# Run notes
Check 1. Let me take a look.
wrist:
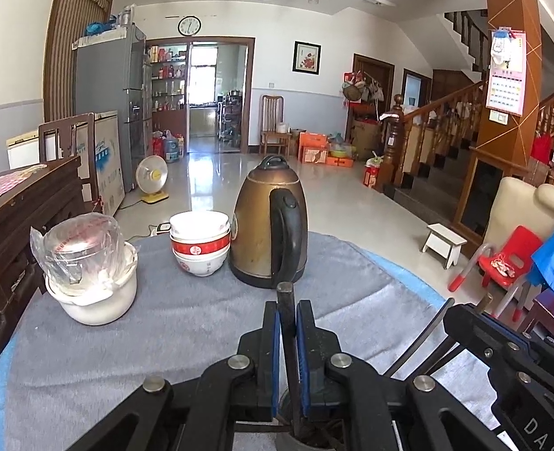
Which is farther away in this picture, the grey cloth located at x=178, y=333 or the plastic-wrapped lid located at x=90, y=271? grey cloth
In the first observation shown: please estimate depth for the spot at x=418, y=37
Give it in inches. 147.6
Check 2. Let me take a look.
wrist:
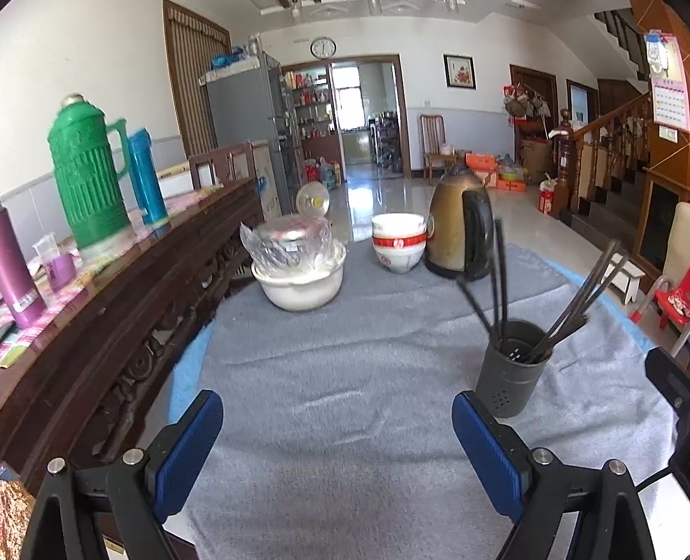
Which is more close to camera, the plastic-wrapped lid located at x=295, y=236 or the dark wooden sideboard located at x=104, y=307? dark wooden sideboard
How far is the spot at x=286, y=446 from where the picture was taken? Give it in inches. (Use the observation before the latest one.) 7.6
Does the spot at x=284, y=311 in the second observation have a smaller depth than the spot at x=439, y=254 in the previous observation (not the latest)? yep
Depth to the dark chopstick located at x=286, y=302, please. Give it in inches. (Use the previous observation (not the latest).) 4.5
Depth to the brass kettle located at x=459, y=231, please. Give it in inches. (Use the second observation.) 21.7
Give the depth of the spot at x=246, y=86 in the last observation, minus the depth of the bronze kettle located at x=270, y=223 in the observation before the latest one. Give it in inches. 74.8
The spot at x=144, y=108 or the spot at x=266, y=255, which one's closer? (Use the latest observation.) spot at x=266, y=255
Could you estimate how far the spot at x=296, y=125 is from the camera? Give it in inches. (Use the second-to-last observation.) 175.7
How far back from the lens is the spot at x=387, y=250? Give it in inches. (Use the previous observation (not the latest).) 73.1
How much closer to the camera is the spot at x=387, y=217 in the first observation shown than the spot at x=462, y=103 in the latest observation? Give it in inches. 55.0
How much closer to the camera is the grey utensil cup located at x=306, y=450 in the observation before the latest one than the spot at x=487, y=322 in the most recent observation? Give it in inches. 3.3
